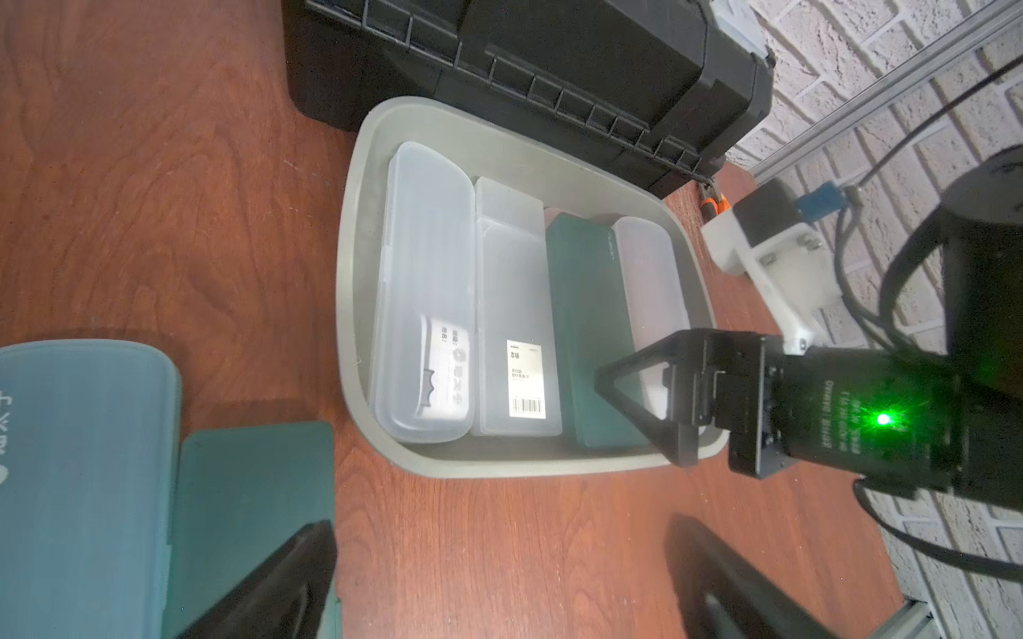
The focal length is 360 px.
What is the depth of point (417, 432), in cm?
22.7
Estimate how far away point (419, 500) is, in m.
0.242
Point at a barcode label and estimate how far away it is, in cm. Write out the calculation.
Pixel: (526, 381)
Edge pixels: (524, 343), (527, 418)
Apparent size = √((527 - 524)² + (418 - 343)²) = 75 px
Physical size ≈ 5.5 cm
Depth = focal length × physical size / apparent size = 360 × 5.5 / 75 = 26.4 cm
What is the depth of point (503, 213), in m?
0.323
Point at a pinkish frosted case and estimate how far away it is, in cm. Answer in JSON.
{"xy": [647, 277], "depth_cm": 35.6}
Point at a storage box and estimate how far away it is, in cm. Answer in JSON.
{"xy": [498, 464], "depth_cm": 20.8}
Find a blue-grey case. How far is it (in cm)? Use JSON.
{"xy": [82, 486], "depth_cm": 16.1}
